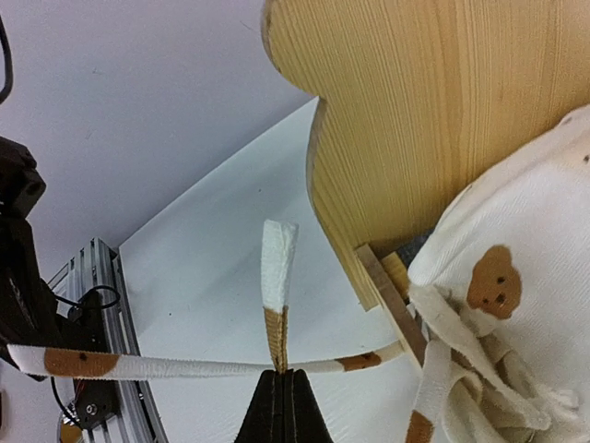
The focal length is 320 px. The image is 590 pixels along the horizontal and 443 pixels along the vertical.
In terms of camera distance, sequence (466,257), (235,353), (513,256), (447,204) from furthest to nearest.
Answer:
(235,353) → (447,204) → (466,257) → (513,256)

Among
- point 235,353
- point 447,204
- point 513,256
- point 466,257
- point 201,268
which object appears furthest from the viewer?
point 201,268

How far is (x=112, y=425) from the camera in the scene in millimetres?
267

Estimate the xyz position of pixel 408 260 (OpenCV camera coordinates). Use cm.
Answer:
(7.5, 2.4, 18.7)

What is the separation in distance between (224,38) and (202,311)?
36.2 cm

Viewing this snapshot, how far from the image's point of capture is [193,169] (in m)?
0.48

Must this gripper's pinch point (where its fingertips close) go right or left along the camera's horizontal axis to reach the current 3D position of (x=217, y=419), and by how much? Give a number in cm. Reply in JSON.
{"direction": "left", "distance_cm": 6.6}

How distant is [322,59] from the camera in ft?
0.34

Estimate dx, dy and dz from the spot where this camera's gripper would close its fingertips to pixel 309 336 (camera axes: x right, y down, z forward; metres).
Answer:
(0.019, 0.050, 0.177)

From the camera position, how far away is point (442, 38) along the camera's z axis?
10.7 centimetres

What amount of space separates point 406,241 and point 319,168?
0.323ft

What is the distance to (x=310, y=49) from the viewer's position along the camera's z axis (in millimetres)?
98

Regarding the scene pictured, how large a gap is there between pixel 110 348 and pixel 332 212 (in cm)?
33.8

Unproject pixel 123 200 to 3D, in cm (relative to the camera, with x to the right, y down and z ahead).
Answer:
(-25.7, -3.3, 44.7)

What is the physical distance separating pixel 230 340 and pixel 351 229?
19.1 centimetres

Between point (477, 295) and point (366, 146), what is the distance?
0.299 ft

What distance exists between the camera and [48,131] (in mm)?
330

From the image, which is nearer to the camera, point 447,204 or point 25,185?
point 25,185

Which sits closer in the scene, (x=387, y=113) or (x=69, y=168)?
(x=387, y=113)

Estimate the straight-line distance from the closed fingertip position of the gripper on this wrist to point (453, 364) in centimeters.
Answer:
7.9

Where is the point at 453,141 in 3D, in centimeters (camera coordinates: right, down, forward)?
(8.8, -4.3, 15.1)

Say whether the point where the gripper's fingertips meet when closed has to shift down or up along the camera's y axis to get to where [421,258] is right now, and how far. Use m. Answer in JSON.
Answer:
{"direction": "up", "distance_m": 0.033}

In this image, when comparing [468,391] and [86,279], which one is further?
[86,279]

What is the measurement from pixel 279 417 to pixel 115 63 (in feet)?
1.41

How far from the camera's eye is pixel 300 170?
1.327ft

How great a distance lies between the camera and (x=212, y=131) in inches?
18.38

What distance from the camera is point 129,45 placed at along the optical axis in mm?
331
